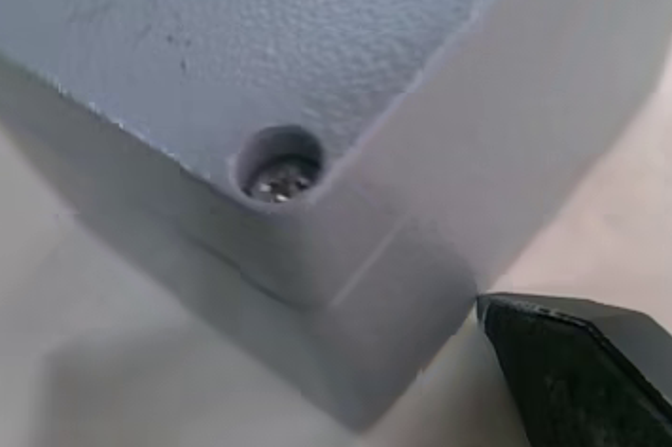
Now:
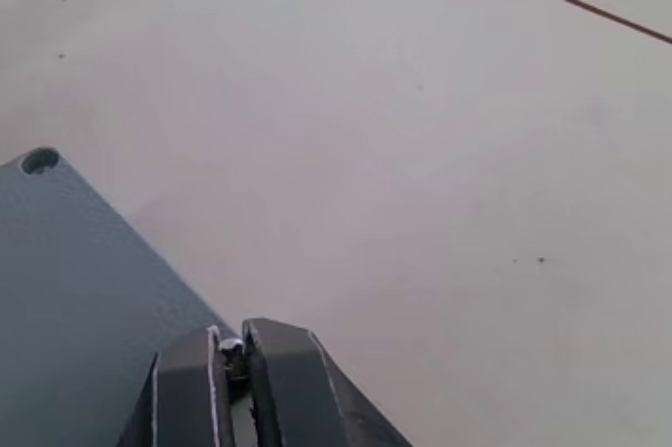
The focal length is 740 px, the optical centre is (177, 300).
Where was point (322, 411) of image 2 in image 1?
on the gripper
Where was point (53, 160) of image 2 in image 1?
out of view
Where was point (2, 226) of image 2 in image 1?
out of view
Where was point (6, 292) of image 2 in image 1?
out of view
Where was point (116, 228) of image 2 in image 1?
out of view
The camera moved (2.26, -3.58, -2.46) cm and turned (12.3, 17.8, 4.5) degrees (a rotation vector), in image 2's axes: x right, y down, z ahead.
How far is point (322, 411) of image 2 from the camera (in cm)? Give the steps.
Match in image 1: it moves with the camera, so can't triangulate
Estimated depth ≈ 7.5 cm
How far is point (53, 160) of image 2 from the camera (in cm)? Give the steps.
Match in image 1: out of view, so can't triangulate
Estimated depth ≈ 14.3 cm
